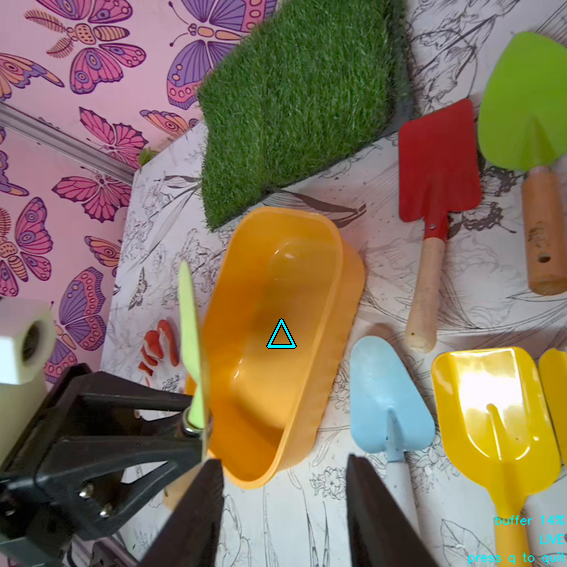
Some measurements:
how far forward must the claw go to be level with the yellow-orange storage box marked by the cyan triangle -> 257 mm
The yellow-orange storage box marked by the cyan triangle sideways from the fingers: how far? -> 6 mm left
